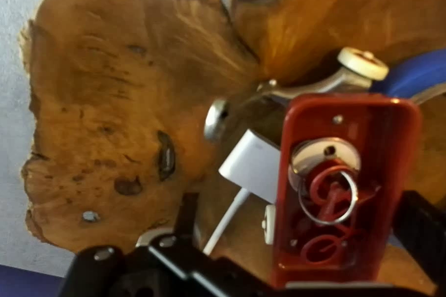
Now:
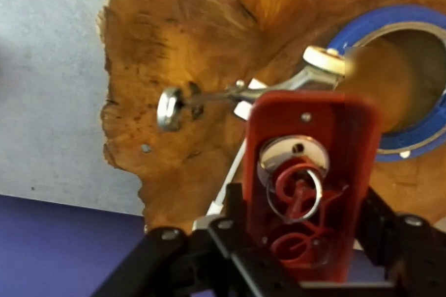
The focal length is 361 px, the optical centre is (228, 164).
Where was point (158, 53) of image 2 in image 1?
[114, 90]
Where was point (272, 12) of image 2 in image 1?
[283, 50]
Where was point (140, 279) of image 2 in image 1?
on the gripper
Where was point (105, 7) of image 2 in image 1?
[31, 22]
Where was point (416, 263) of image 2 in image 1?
on the gripper
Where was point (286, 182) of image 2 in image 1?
moved
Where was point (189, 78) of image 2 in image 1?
[157, 126]
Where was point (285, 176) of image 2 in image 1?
moved
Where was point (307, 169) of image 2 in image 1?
moved
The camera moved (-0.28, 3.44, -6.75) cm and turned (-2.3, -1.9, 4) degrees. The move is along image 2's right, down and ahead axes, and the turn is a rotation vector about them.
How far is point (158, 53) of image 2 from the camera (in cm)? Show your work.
Match in image 1: (114, 90)
Lens distortion: small
Without the rotation = (114, 90) rotated by (2.3, 1.9, -4) degrees = (121, 83)
Disparity in x = 121 - 158 = -37 px
Pixels from centre = 121 - 228 = -107 px
Depth = (focal length * move right - pixels from centre * move ahead) / disparity = (361 * (-0.28) - (-107) * (-6.75)) / (-37) = (-101.08 - 722.25) / (-37) = -823.33 / (-37) = 22.3 cm
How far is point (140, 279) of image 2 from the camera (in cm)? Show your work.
Match in image 1: it moves with the camera, so can't triangulate
Estimated depth: about 9.6 cm
